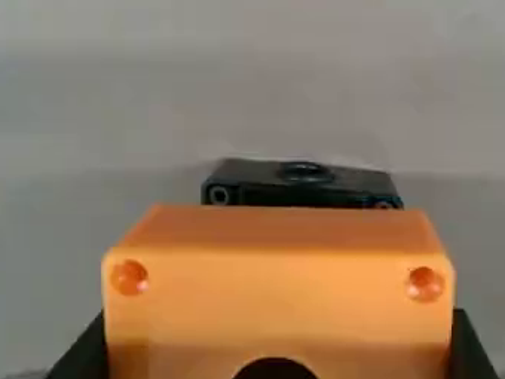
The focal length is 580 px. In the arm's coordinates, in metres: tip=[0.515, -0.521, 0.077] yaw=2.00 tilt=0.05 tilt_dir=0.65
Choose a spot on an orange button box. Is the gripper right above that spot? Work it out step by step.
Orange button box: pixel (278, 345)
Where the gripper would land: (286, 323)
Gap right in the picture: about 0.000 m
Gap up in the picture: about 0.010 m (measured parallel to the ground, though from here the point appears below the landing spot)
Picture right, in the arm's axes = (cos(yaw), sin(yaw)) = (cos(2.00), sin(2.00)) = (-0.416, 0.909)
Picture up, in the arm's axes = (-sin(yaw), cos(yaw)) = (-0.909, -0.416)
Move = gap right * picture right + gap up * picture up = 0.000 * (-0.416, 0.909) + 0.010 * (-0.909, -0.416) = (-0.009, -0.004) m
New position = tip + move = (0.515, -0.521) + (-0.009, -0.004) = (0.506, -0.525) m
Distance to move = sqrt((-0.009)^2 + (-0.004)^2) = 0.010 m
Lined up (within 0.02 m)? 0.010 < 0.02, so yes
